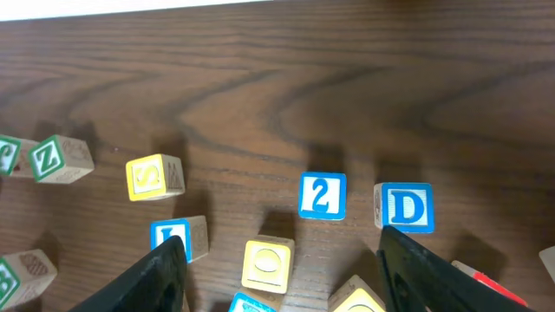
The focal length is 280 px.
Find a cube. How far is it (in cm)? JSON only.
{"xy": [154, 172], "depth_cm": 20.6}
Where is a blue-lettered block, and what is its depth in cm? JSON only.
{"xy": [403, 199], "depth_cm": 17.2}
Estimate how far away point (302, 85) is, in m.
0.228
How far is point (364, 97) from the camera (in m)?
0.217
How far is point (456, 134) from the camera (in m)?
0.201
